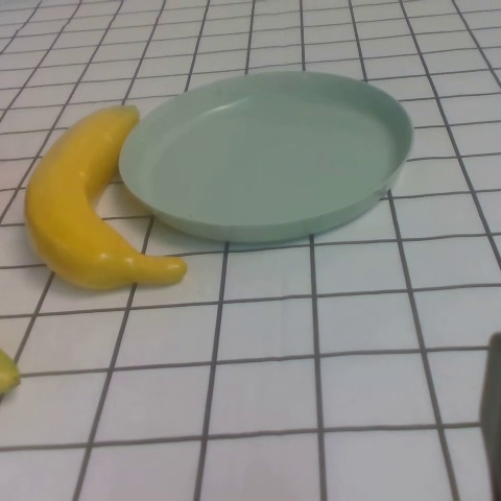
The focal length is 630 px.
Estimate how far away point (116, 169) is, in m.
0.422
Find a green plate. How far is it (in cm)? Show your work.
Location: (267, 157)
Opposite edges: (120, 170), (410, 144)
Size in pixels = √((410 - 120)² + (170 - 144)²) = 291 px
Real size ≈ 18.5 cm
Distance = focal length × real size / size in pixels = 630 × 18.5 / 291 = 40.1 cm
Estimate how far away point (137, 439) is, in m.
0.271
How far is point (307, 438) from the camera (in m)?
0.262
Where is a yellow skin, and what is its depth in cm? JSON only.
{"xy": [77, 244], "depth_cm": 33.3}
